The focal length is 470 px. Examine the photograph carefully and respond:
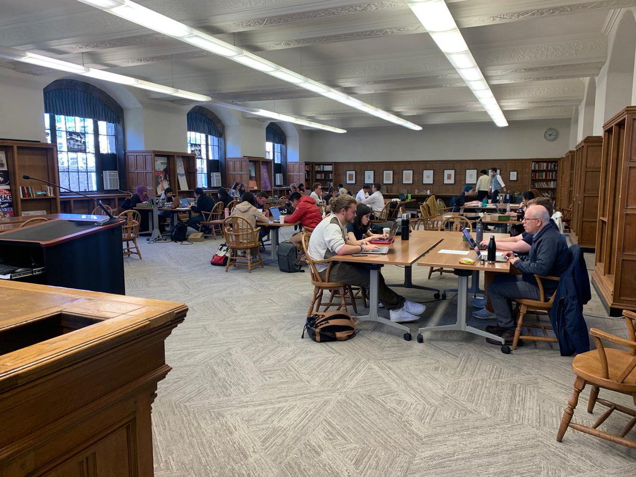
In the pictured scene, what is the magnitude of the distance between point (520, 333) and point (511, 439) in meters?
1.48

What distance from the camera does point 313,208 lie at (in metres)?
6.89

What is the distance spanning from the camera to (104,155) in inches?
439

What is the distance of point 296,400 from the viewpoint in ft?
9.64

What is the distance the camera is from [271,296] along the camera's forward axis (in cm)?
543

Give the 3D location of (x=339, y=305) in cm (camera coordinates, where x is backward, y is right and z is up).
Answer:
(-461, 21, -66)

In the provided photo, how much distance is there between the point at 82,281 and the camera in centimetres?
398

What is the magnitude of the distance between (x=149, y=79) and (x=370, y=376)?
928 cm

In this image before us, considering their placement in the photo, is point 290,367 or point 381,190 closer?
point 290,367

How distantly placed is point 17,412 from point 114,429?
0.95 feet

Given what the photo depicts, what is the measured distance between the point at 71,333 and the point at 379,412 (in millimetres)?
2111

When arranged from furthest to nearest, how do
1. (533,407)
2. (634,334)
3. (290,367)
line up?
(290,367)
(533,407)
(634,334)

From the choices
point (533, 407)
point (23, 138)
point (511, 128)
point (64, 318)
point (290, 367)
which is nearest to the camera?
point (64, 318)

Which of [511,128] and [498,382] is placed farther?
[511,128]

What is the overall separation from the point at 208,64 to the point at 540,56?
6.03m

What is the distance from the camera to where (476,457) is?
2.32 metres

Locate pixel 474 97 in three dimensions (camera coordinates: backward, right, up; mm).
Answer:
(-11969, 3982, 3604)

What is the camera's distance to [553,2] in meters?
5.15

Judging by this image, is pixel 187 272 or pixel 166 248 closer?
pixel 187 272

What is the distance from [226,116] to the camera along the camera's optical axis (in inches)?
578

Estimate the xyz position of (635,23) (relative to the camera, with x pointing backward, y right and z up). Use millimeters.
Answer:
(-5992, 4059, 2745)

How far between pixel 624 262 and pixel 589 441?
2.62 m

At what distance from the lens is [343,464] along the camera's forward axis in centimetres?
229
